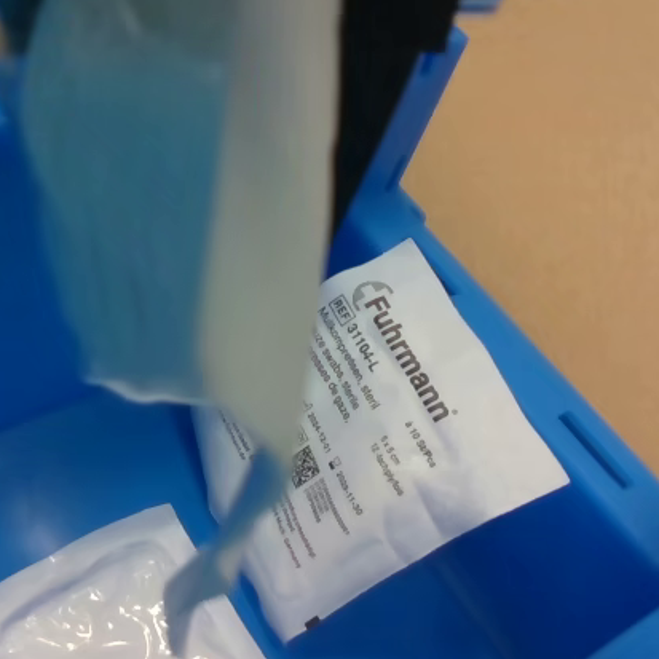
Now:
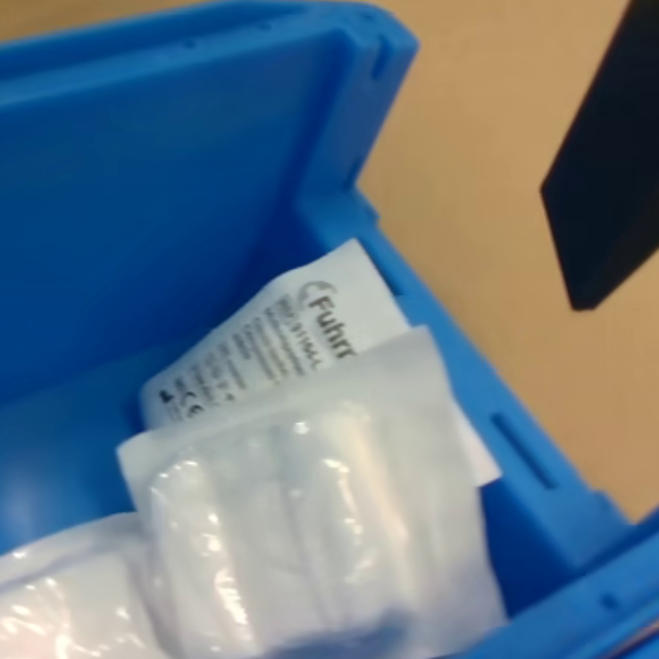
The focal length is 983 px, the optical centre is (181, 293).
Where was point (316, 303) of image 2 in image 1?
[372, 304]
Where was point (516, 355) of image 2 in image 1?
[561, 354]
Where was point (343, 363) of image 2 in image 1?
[403, 366]
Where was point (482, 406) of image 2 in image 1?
[550, 408]
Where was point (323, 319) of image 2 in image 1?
[379, 320]
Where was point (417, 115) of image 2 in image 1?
[445, 115]
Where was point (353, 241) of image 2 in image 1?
[407, 242]
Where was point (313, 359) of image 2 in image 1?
[370, 361]
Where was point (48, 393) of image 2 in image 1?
[88, 404]
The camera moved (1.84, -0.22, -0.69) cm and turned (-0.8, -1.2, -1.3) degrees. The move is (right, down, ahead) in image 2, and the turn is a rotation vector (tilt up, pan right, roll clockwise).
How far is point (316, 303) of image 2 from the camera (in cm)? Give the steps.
Same point in image 1: (372, 304)
Lens distortion: small
With the camera's turn undone = (372, 304) rotated by (0.8, 1.2, 1.3) degrees = (393, 295)
Parallax in x = 393 - 316 = 77 px
Pixels from centre = 393 - 181 = 212 px
Depth = (focal length × move right - pixels from centre × move ahead) / parallax = (983 × 1.84 - 212 × (-0.69)) / 77 = (1808.72 - (-146.28)) / 77 = 1955 / 77 = 25.4 cm
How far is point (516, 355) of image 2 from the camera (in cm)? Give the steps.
Same point in image 1: (561, 354)
Lens distortion: small
With the camera's turn undone = (561, 354) rotated by (0.8, 1.2, 1.3) degrees = (583, 350)
Parallax in x = 583 - 516 = 67 px
Pixels from centre = 583 - 181 = 402 px
Depth = (focal length × move right - pixels from centre × move ahead) / parallax = (983 × 1.84 - 402 × (-0.69)) / 67 = (1808.72 - (-277.38)) / 67 = 2086.1 / 67 = 31.1 cm
